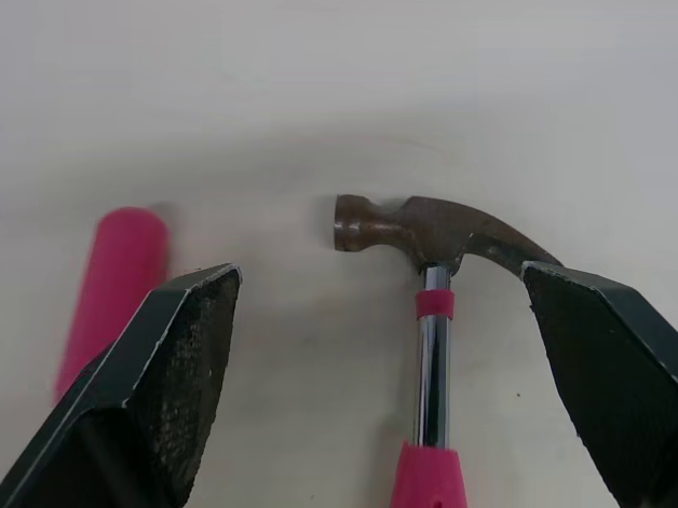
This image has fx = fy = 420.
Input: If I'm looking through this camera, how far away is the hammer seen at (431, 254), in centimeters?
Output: About 13.2 centimeters from the camera.
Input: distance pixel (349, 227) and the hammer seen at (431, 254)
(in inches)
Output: About 1.1 inches.
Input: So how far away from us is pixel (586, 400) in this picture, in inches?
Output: Close to 3.0 inches.
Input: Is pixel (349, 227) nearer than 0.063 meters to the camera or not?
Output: no
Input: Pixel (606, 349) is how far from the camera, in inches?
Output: Depth: 2.8 inches.
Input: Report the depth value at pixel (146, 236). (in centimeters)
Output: About 14.2 centimeters from the camera.
